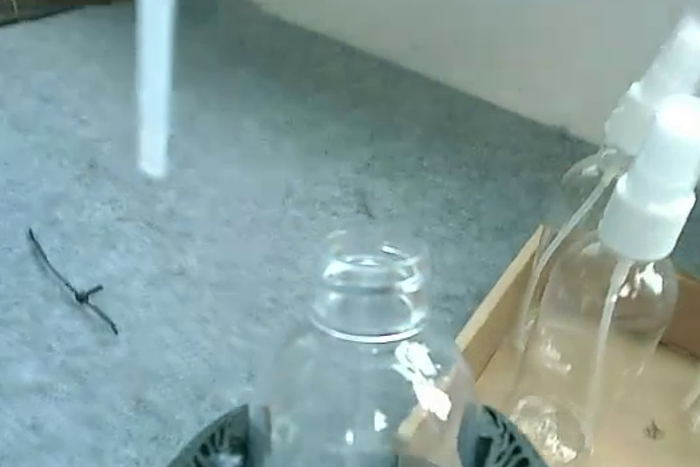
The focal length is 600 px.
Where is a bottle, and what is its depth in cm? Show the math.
Location: (610, 295)
Edges: (567, 249), (673, 304)
Apparent size = √((673 - 567)² + (304 - 249)²) = 119 px
True size ≈ 3.9 cm
Depth = focal length · true size / apparent size = 600 · 3.9 / 119 = 19.7 cm
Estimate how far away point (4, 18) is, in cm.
55.4
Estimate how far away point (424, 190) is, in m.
0.393
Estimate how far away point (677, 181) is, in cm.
16.5
